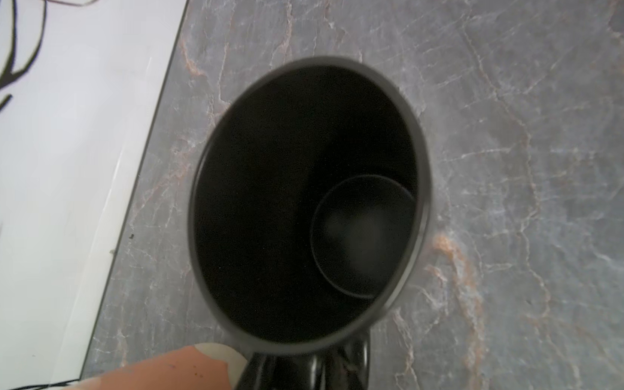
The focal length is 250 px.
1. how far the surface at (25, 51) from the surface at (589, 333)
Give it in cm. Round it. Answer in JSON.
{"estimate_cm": 43}
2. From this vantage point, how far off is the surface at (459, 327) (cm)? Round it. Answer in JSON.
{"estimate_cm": 13}
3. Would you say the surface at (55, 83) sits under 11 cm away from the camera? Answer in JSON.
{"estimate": false}
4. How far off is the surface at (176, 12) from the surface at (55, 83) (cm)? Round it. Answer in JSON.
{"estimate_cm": 16}
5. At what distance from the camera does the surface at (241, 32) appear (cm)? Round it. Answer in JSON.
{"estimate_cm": 24}
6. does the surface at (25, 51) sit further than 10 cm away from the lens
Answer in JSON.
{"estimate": true}
